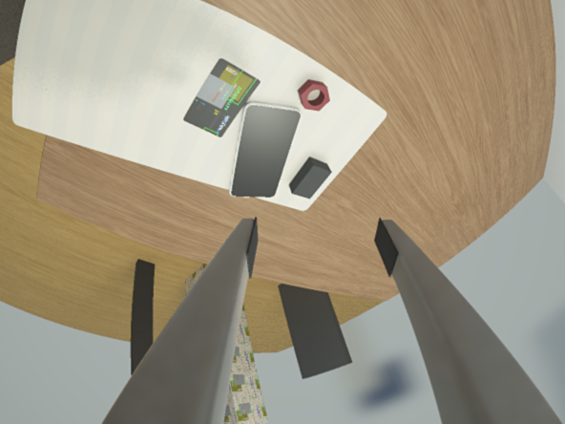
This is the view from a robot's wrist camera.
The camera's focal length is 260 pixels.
side shift to align with the phone:
left by 4.7 centimetres
forward TCP travel left to the block:
25.5 centimetres
sideways move to the card:
left by 9.0 centimetres
fingertip aim correction toward the surface at (346, 17):
right by 5.0 centimetres, up by 12.2 centimetres
end effector to the phone axial:
23.6 centimetres
